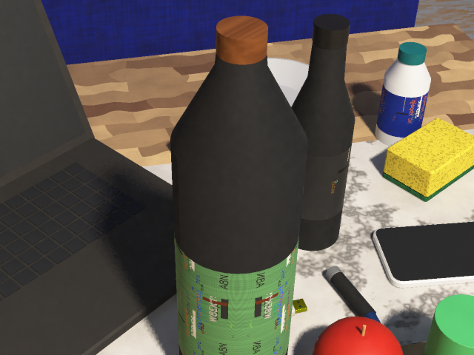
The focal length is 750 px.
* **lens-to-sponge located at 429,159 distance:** 79.1 cm.
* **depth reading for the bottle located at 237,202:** 45.5 cm.
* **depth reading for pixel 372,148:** 87.4 cm.
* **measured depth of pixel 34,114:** 80.6 cm.
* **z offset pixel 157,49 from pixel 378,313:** 51.3 cm.
